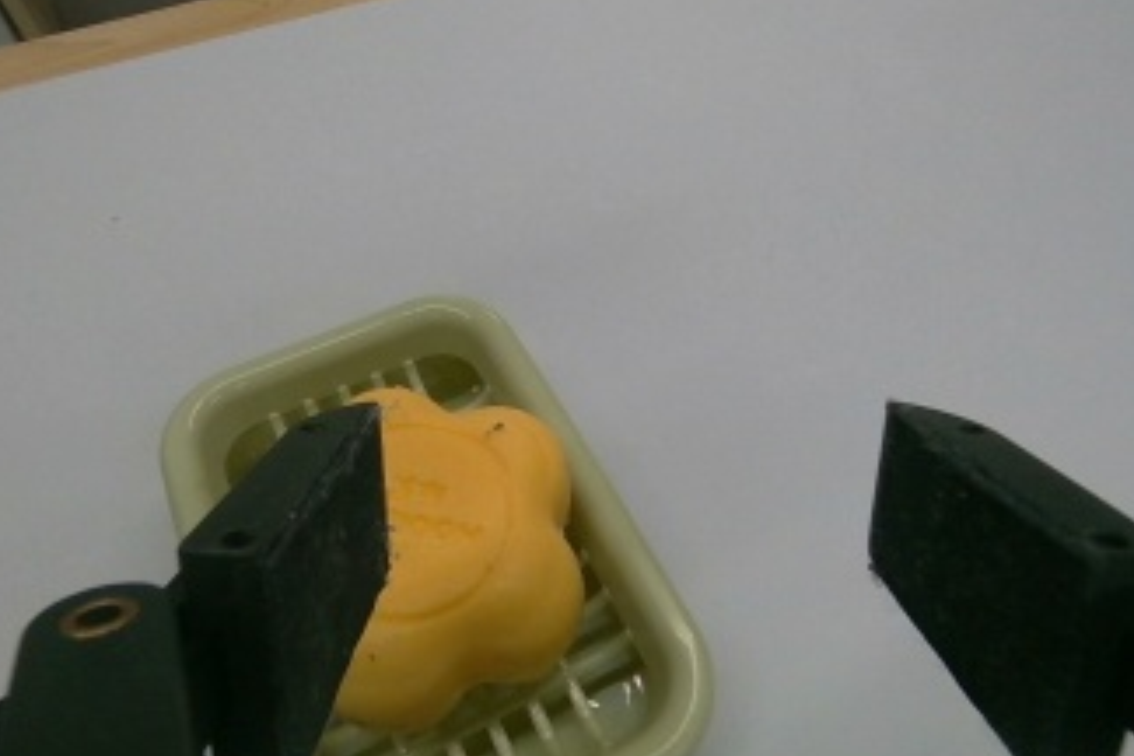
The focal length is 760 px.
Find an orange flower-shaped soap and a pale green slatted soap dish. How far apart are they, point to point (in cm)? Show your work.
Orange flower-shaped soap: at (477, 561), depth ≈ 13.2 cm
Pale green slatted soap dish: at (642, 572), depth ≈ 15.1 cm
Gap across the image ≈ 3.2 cm
Depth gap = 15.1 - 13.2 = 1.9 cm
Total distance = √(gap across the image² + depth gap²) = √(3.2² + 1.9²) = 3.7 cm
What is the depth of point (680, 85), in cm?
29.1
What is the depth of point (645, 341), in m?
0.221
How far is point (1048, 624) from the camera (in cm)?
6.9
